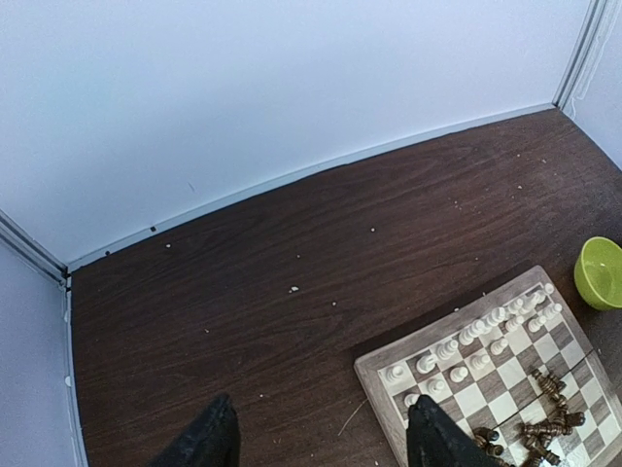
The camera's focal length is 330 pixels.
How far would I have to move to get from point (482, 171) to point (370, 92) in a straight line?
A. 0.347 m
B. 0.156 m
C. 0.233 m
C.
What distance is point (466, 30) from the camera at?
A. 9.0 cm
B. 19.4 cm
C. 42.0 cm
C.
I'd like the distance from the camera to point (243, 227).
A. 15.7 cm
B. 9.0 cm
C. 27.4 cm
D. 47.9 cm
D.
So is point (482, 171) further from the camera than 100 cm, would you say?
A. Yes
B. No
B.
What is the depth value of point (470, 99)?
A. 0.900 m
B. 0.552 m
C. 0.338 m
B.
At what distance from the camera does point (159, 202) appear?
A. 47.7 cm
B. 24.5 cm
A.
